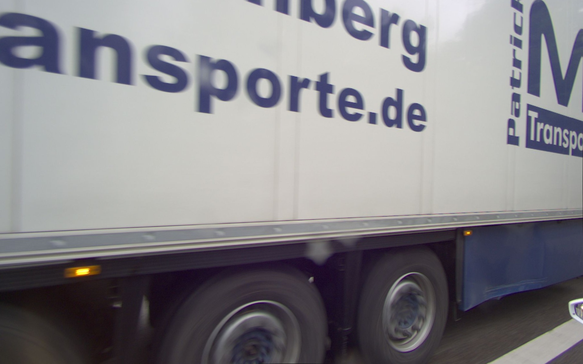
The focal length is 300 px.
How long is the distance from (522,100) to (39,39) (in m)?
3.72

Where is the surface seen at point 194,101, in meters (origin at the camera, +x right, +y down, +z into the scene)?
(-0.43, -0.35, 1.31)

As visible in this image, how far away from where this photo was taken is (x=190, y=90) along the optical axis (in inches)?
50.3

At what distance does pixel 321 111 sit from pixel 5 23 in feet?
4.67

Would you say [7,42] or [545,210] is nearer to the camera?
[7,42]

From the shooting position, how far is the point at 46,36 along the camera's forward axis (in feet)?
3.41

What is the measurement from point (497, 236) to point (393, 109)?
1.66 meters

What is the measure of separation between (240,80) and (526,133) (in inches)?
123

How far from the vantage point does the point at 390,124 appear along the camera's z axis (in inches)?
81.5

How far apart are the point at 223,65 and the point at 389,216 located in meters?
1.37

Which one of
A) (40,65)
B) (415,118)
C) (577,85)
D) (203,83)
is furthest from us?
(577,85)

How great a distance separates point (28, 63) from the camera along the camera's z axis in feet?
3.31

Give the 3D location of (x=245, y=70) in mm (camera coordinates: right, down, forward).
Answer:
(-233, -534, 1453)

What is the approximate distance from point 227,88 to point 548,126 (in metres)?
3.59

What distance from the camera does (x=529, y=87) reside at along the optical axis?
2948 millimetres

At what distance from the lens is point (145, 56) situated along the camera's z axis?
4.07 ft

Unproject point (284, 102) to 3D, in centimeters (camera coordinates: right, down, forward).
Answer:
(-5, -43, 163)

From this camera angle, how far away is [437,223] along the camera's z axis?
231cm

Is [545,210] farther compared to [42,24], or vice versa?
[545,210]

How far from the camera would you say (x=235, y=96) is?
4.98 ft

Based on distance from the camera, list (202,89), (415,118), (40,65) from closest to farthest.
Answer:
(40,65) < (202,89) < (415,118)

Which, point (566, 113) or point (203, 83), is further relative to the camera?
point (566, 113)

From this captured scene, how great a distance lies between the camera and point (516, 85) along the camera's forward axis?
2.89 m
